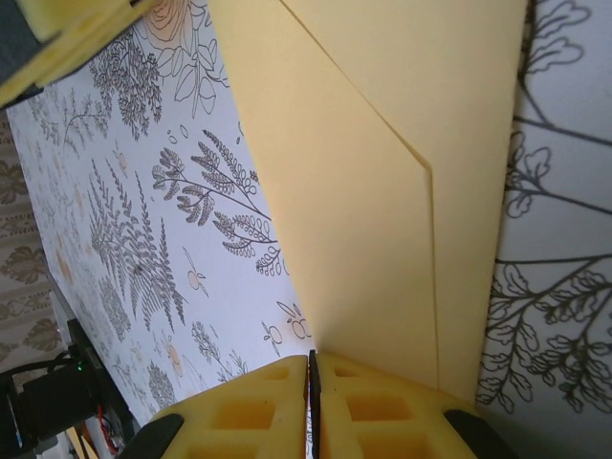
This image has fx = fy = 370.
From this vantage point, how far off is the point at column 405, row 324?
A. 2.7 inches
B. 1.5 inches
A. 2.7 inches
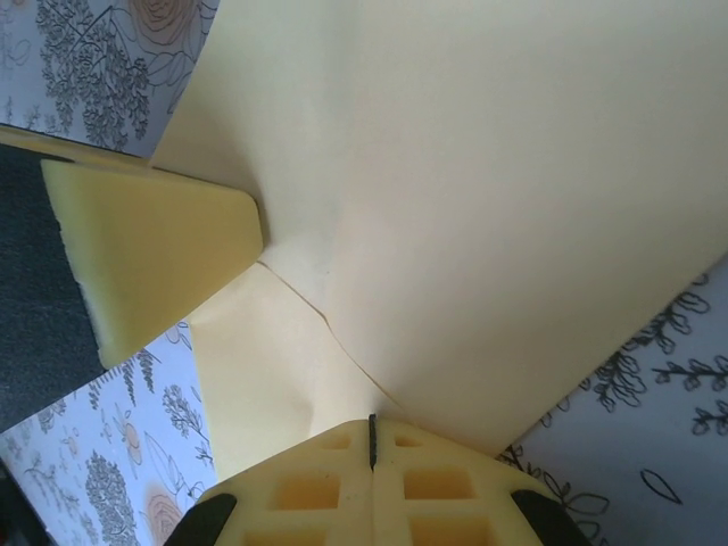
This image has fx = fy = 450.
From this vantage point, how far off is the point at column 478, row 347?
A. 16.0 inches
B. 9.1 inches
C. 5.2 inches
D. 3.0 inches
D. 3.0 inches
